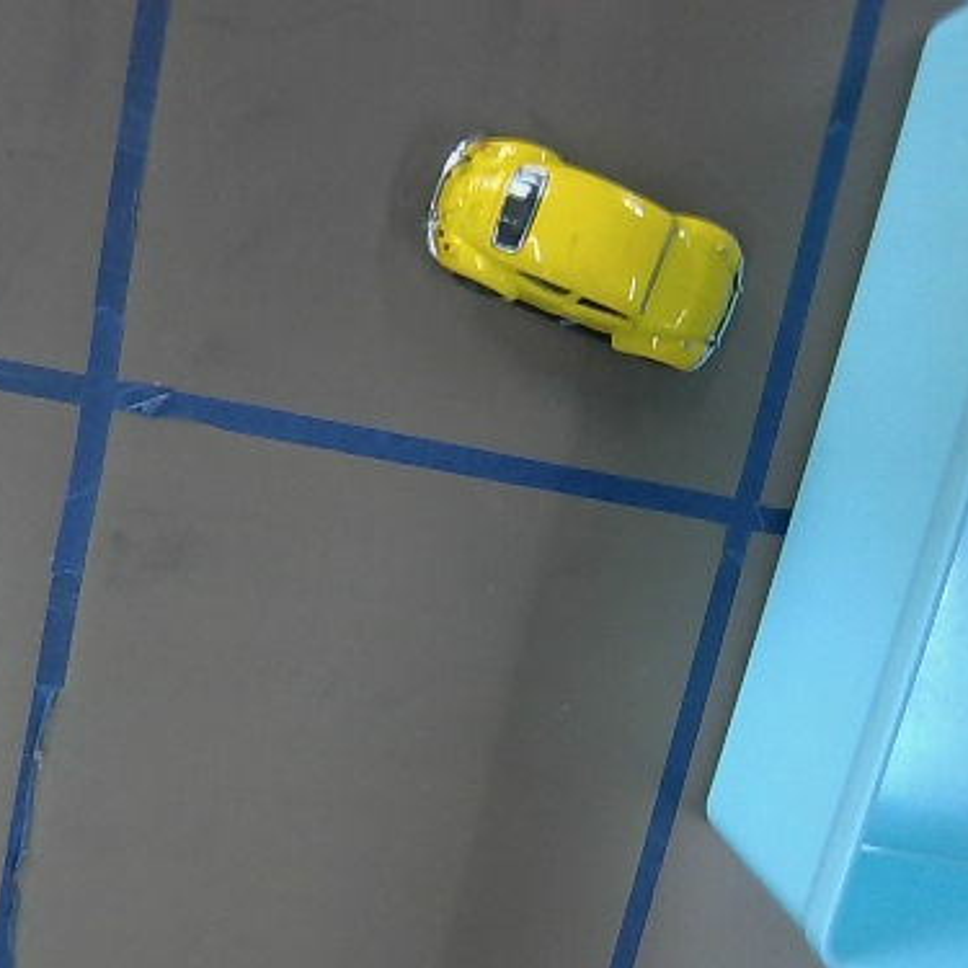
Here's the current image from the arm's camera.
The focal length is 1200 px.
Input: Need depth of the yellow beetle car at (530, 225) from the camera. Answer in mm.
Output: 376 millimeters
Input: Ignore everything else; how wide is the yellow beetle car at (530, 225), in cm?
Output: 4.3 centimeters
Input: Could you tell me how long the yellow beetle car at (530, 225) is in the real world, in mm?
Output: 106 millimeters
